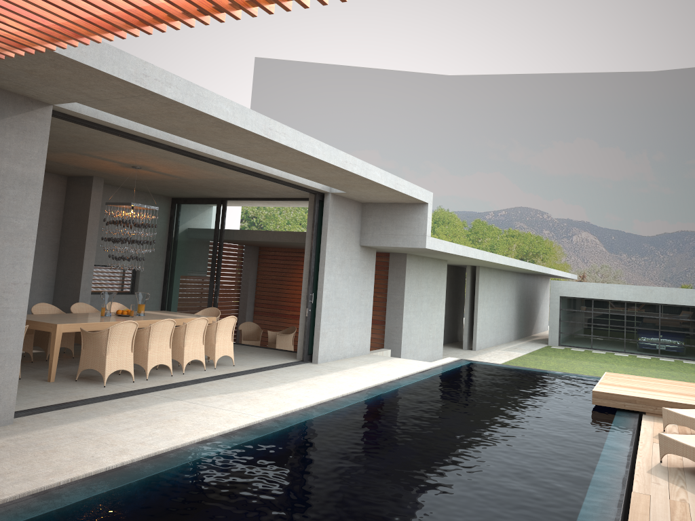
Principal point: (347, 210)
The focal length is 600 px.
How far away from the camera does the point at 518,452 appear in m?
6.23

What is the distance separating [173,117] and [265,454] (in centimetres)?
359

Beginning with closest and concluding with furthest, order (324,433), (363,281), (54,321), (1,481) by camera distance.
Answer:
(1,481)
(324,433)
(54,321)
(363,281)

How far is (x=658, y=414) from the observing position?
28.1 ft

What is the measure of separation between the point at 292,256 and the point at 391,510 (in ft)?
42.2

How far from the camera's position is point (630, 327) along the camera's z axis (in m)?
24.4

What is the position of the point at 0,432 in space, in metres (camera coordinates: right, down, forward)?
(-3.29, 2.10, 5.68)

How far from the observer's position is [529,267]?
21825 millimetres

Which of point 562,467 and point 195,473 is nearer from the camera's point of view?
point 195,473

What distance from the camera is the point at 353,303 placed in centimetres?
1258

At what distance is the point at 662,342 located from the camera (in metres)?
23.8

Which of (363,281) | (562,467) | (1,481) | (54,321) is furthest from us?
(363,281)

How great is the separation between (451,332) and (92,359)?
56.9 feet

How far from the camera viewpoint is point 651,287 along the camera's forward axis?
950 inches

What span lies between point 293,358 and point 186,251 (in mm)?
4206

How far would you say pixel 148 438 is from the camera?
5.81 m

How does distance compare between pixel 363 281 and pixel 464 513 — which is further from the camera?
pixel 363 281

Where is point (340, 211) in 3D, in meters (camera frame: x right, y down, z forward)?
(-0.14, 0.02, 12.03)

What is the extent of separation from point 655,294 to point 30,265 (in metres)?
23.9

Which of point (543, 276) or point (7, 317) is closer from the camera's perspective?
point (7, 317)

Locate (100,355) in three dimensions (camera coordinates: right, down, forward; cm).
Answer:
(-327, 192, 796)

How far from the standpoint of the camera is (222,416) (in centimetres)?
685

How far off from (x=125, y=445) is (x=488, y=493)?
10.7 ft
